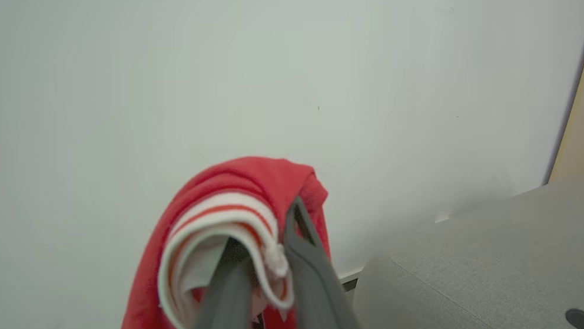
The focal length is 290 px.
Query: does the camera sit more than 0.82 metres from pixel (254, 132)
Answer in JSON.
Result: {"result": false}
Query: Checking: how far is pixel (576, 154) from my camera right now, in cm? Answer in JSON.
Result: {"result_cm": 128.5}
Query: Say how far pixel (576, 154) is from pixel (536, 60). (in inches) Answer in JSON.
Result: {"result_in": 19.2}
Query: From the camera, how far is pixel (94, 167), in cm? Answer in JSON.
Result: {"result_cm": 48.6}
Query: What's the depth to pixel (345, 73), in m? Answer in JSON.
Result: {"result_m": 0.716}
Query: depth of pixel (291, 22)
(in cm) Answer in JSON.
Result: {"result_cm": 61.3}
